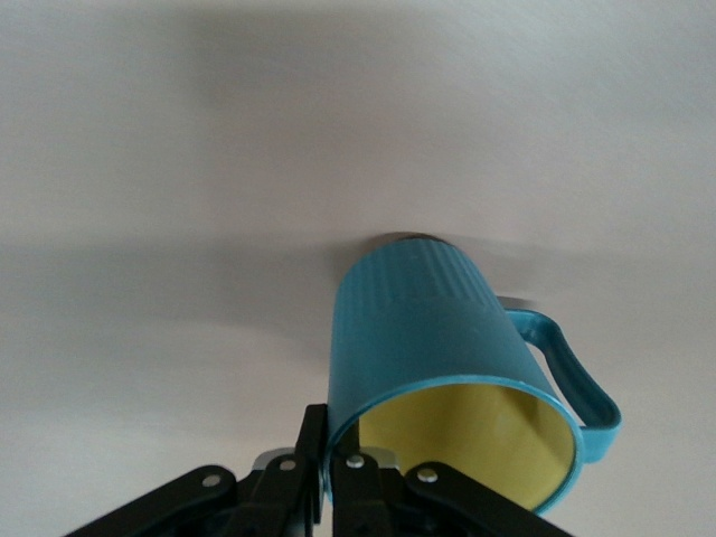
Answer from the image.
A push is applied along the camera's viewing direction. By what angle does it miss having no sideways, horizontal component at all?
29 deg
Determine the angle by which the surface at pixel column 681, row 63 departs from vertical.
90 deg
